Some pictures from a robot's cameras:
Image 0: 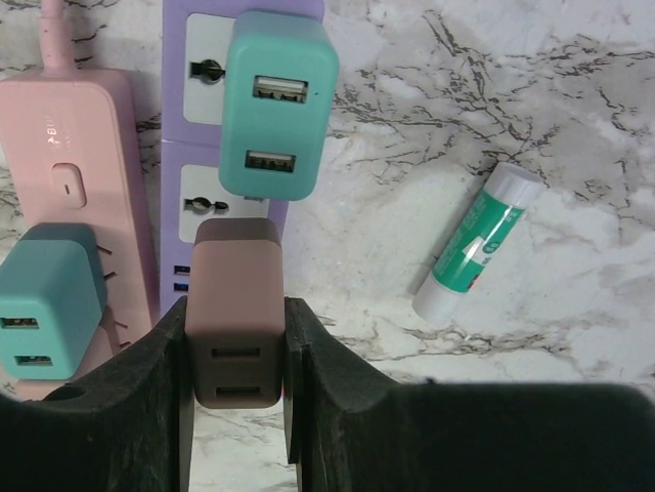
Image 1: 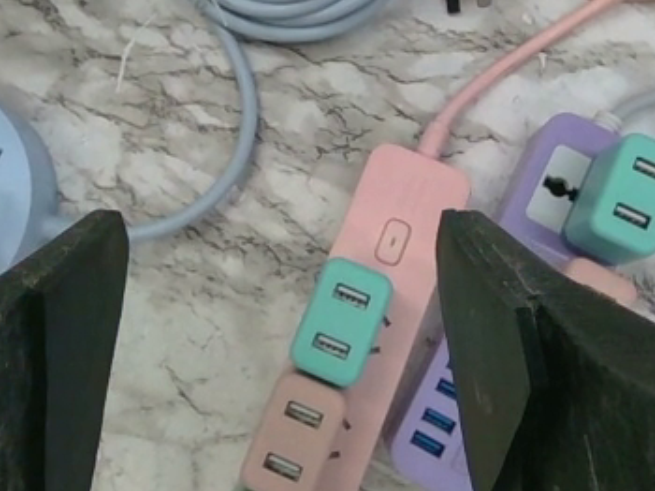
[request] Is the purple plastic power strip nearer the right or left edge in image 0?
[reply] Left
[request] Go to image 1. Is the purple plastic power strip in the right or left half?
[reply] Right
